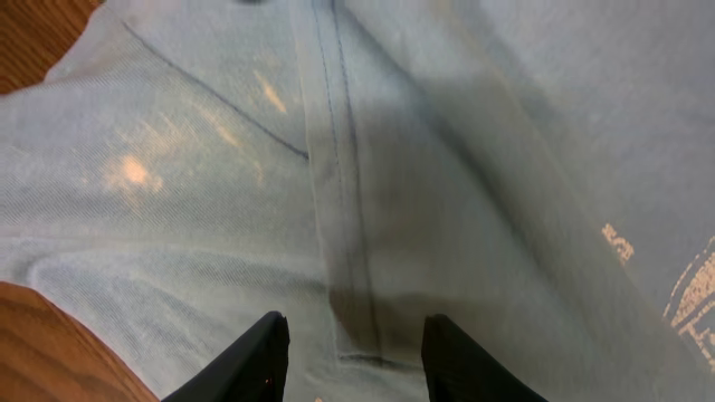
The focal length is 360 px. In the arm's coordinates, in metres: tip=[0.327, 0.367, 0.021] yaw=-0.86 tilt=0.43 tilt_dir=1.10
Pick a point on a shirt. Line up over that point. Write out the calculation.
Shirt: pixel (503, 146)
Going straight down, the gripper lands at: (368, 301)
Gap right in the image ≈ 0.042 m
Gap up in the image ≈ 0.052 m
Image right, in the arm's axes = (cos(yaw), sin(yaw)) = (cos(-0.86), sin(-0.86)) = (0.652, -0.758)
Image up, in the arm's axes = (-sin(yaw), cos(yaw)) = (0.758, 0.652)
Move = gap right × image right + gap up × image up = 0.042 × (0.652, -0.758) + 0.052 × (0.758, 0.652) = (0.067, 0.002) m
Goal = tip + move = (0.327, 0.367) + (0.067, 0.002) = (0.394, 0.369) m
Length of the move = √(0.067² + 0.002²) = 0.067 m
Lined up to begin with (within 0.02 m)? 0.067 ≥ 0.02, so no
